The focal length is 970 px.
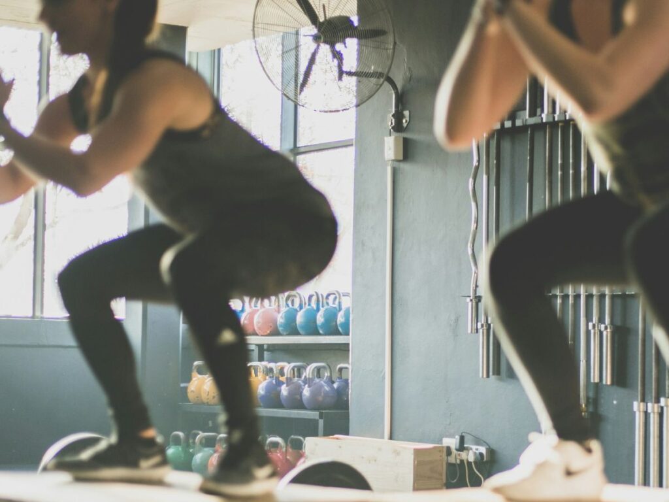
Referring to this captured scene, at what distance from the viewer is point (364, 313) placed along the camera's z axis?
18.4 ft

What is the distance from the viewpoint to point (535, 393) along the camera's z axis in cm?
178

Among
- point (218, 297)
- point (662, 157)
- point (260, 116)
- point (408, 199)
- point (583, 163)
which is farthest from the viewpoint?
point (260, 116)

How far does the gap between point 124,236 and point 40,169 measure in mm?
338

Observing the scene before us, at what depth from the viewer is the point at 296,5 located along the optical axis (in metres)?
6.08

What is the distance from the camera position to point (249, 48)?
26.7ft

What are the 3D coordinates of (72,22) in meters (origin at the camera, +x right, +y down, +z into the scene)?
(-0.50, -0.44, 1.85)

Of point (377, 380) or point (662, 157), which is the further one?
point (377, 380)

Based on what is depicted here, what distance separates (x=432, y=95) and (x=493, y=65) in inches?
147

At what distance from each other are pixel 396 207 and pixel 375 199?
7.7 inches

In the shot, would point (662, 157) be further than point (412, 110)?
No

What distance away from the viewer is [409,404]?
527cm

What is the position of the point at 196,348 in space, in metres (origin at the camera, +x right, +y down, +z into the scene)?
(-0.26, 0.19, 1.85)

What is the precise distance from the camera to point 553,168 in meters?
4.65

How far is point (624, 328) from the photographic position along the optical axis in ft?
14.3

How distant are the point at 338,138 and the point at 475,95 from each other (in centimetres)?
571

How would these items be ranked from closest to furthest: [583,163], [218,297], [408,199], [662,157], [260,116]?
[662,157] < [218,297] < [583,163] < [408,199] < [260,116]

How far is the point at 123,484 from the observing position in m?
1.95

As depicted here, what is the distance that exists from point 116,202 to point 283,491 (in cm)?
605

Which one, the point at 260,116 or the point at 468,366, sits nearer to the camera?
the point at 468,366

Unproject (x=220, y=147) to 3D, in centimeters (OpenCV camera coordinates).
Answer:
(-22, -20, 185)

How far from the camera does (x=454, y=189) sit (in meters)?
5.10

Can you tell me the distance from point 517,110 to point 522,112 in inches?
1.4
